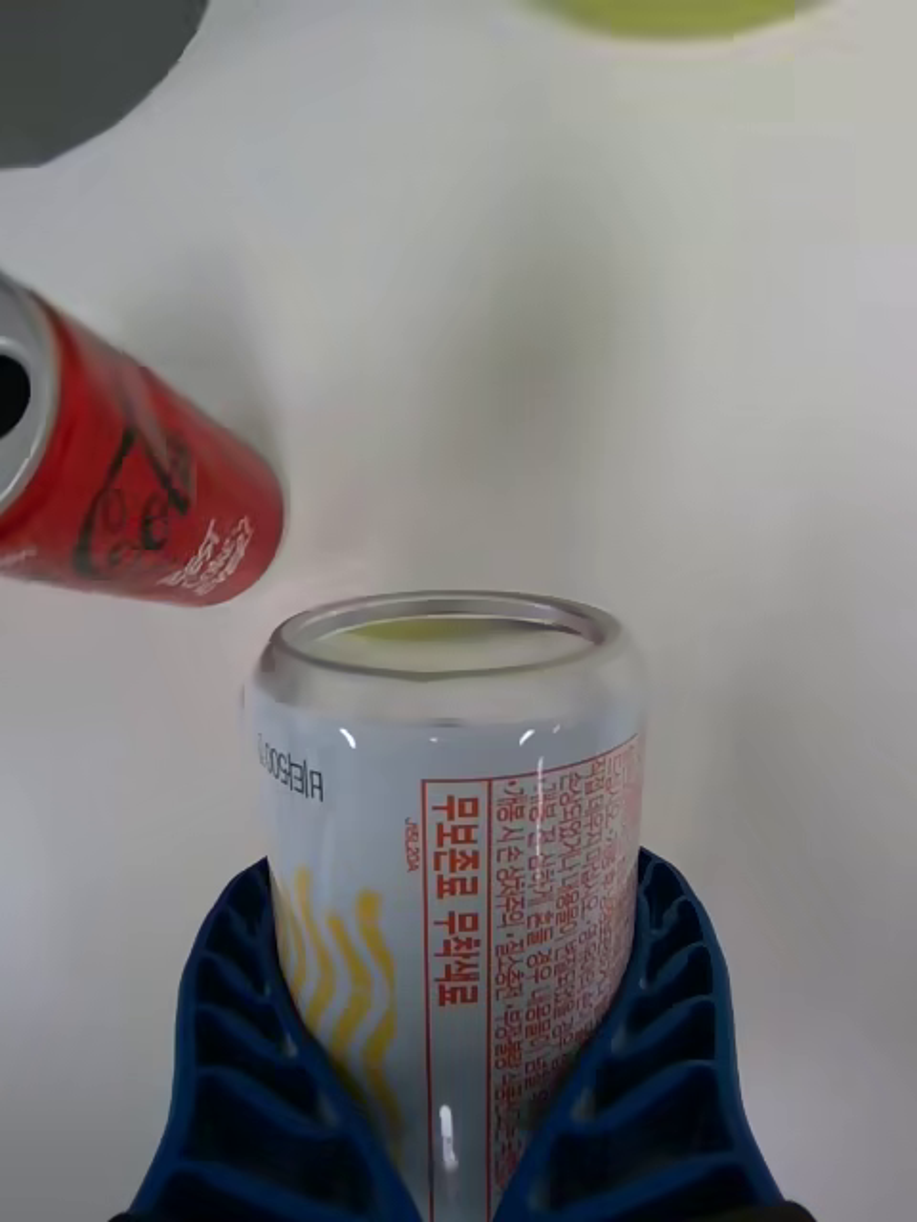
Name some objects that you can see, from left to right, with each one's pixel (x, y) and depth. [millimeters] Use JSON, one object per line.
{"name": "red soda can", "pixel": [111, 482], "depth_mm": 140}
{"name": "yellow-green round object", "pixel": [627, 18], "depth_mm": 213}

